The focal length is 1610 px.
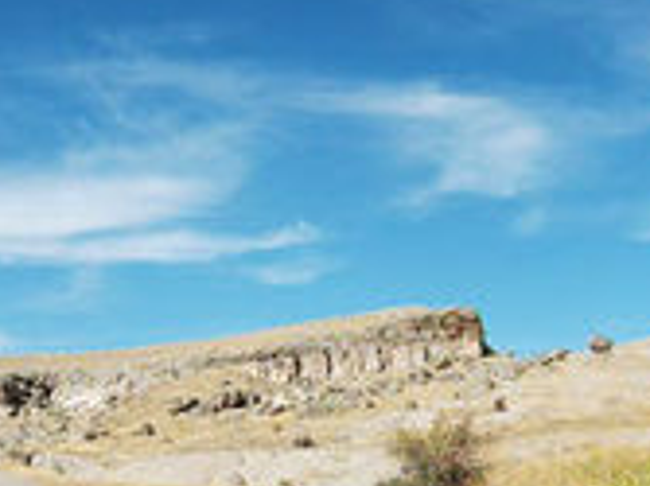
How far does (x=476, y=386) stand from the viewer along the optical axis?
72.4 meters

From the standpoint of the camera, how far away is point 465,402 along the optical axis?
222 feet

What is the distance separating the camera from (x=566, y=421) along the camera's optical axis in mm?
60646

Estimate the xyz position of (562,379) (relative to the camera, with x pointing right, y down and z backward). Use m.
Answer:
(8.99, 5.71, -71.04)

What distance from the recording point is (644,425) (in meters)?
57.8

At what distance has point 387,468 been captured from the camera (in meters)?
51.3

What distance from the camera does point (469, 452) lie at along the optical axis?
112 ft

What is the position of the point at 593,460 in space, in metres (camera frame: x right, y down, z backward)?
(2.88, 2.56, -20.03)

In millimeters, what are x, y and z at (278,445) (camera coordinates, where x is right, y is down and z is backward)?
(-2250, 7612, -61549)

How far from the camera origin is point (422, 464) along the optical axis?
32988 millimetres

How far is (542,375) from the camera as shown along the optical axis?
73.4m

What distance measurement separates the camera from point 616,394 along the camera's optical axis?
66.3 meters
